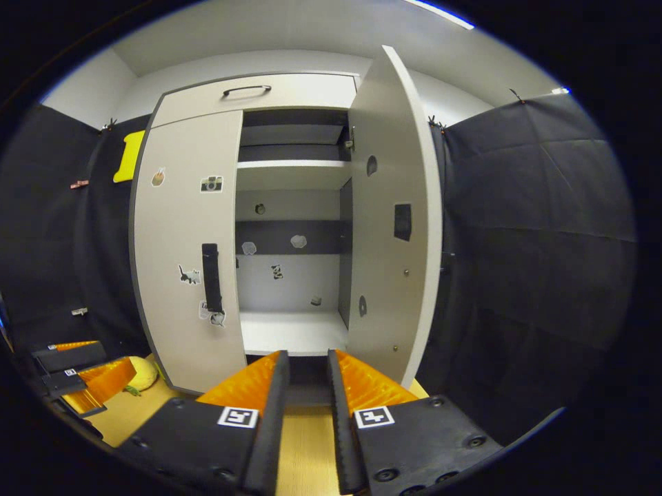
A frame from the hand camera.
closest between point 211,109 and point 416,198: Point 416,198
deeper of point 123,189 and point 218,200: Point 123,189
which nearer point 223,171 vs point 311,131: Point 223,171
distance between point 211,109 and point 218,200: 25.5 centimeters
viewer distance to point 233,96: 35.1 centimeters
